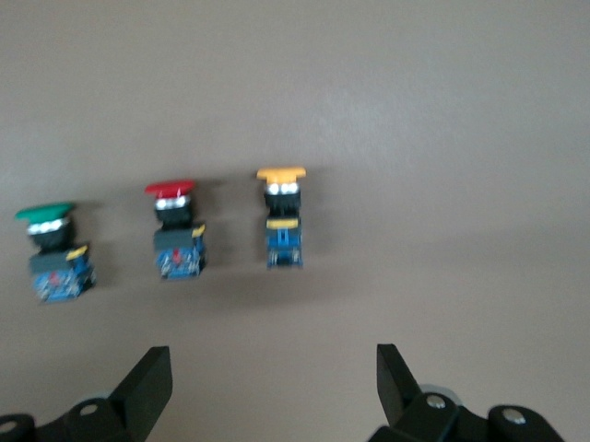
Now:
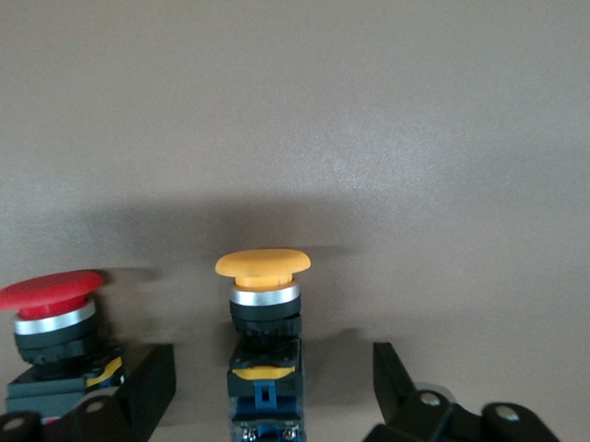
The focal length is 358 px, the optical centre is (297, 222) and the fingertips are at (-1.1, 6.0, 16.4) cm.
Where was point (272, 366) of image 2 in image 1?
[286, 220]
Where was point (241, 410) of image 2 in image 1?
[271, 243]
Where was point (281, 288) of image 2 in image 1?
[291, 183]
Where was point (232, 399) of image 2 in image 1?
[267, 237]
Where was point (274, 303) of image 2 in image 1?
[286, 193]
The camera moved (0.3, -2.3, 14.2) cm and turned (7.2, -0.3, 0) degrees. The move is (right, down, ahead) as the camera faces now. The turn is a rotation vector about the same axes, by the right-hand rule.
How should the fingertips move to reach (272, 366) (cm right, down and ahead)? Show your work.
Same point in image 1: (286, 220)
Lens distortion: small
Corrected for the turn = (286, 220) rotated by (-7.2, 0.3, 0) degrees = (288, 265)
Parallax in y = 265 - 366 = -101 px
Pixels from centre = 265 - 222 = 43 px
Depth = (focal length * move down - pixels from centre * move ahead) / parallax = (358 * (-2.3) - 43 * 14.2) / (-101) = (-823.4 - 610.6) / (-101) = -1434 / (-101) = 14.2 cm
Right of the camera = (x - centre x) * depth / focal length = (272 - 297) * 14.2 / 358 = -1.0 cm
Down from the camera = (y - centre y) * depth / focal length = (366 - 222) * 14.2 / 358 = 5.7 cm
From the fingertips = (right, down, depth) - fingertips = (-1.0, 5.7, 14.2) - (-1.1, 6.0, 16.4) = (0.1, -0.3, -2.2) cm
Is that point where the fingertips would close? yes
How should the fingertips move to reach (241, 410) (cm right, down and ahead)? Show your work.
Same point in image 1: (271, 243)
Lens distortion: small
Corrected for the turn = (271, 243) rotated by (-7.2, 0.3, 0) degrees = (272, 289)
Parallax in y = 289 - 410 = -121 px
Pixels from centre = 289 - 222 = 67 px
Depth = (focal length * move down - pixels from centre * move ahead) / parallax = (358 * (-2.3) - 67 * 14.2) / (-121) = (-823.4 - 951.4) / (-121) = -1774.8 / (-121) = 14.7 cm
Right of the camera = (x - centre x) * depth / focal length = (241 - 297) * 14.7 / 358 = -2.3 cm
Down from the camera = (y - centre y) * depth / focal length = (410 - 222) * 14.7 / 358 = 7.7 cm
From the fingertips = (right, down, depth) - fingertips = (-2.3, 7.7, 14.7) - (-1.1, 6.0, 16.4) = (-1.2, 1.7, -1.7) cm
Is that point where the fingertips would close? maybe
